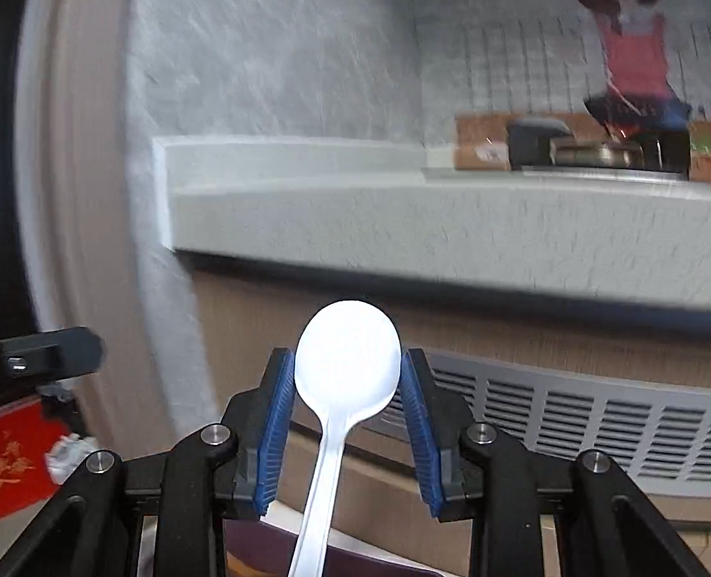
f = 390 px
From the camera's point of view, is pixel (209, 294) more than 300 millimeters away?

Yes.

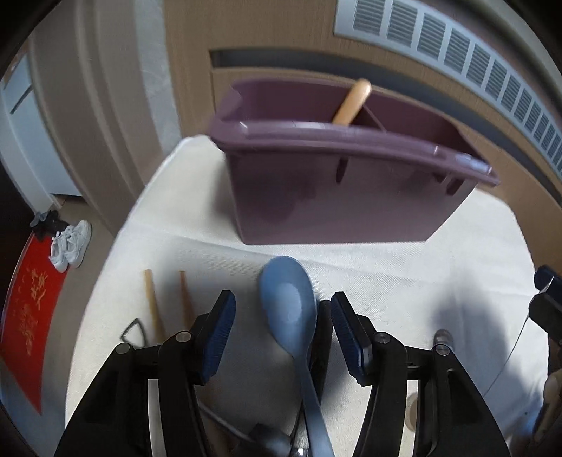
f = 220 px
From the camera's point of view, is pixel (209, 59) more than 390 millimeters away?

No.

